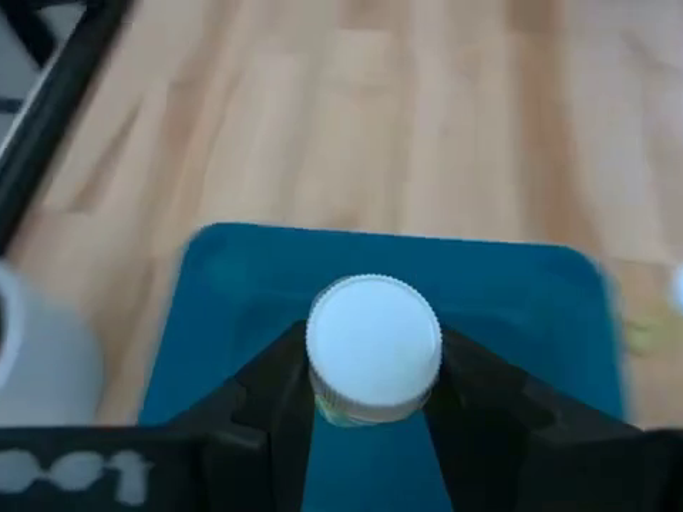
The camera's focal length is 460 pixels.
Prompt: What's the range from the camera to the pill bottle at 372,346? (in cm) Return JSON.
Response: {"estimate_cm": 8.7}

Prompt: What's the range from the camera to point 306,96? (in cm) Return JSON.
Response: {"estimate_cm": 33.3}

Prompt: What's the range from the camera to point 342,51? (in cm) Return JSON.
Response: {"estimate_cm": 35.2}

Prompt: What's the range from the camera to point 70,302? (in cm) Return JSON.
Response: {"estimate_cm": 26.8}

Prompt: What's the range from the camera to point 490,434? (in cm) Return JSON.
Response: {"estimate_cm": 6.8}

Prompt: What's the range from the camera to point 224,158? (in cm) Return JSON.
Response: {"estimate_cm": 31.1}

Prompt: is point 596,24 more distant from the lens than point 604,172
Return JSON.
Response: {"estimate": true}

